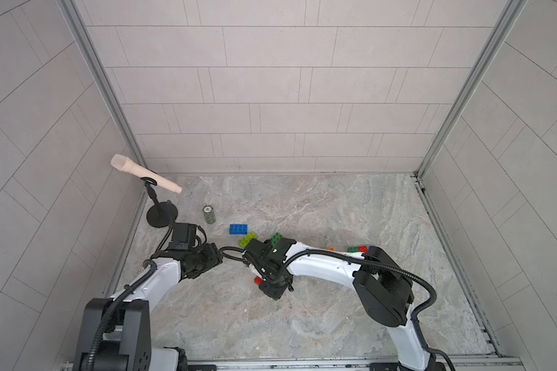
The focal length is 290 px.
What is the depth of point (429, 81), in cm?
93.6
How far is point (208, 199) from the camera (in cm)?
112.2
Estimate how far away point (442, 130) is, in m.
1.061
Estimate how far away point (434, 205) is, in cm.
116.2
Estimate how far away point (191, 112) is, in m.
1.022
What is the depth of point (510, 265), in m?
0.790
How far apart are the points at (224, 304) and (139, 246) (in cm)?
36.8
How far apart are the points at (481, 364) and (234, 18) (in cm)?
116.2
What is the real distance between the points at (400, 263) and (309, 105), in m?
0.620
